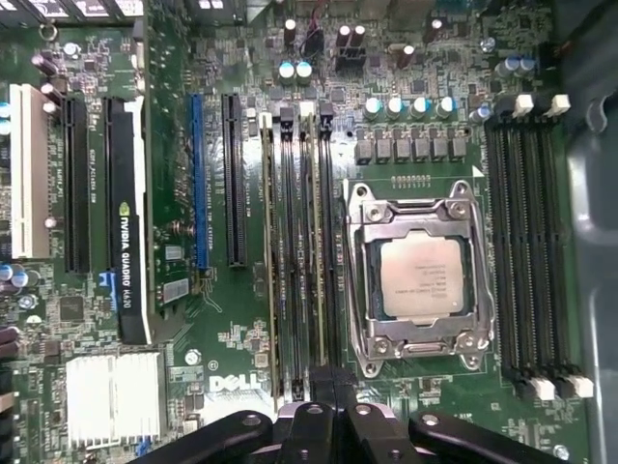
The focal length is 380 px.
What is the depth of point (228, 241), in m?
0.200
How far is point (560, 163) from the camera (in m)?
0.213
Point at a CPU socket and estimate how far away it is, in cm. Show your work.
Position in the image: (419, 300)
Opposite edges: (345, 279), (486, 276)
Span in the image = sqrt((486 - 345)**2 + (279 - 276)**2) = 141 px
True span ~ 7.6 cm
Distance = focal length * true span / span in the image = 380 * 7.6 / 141 = 20.5 cm
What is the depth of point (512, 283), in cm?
20.8
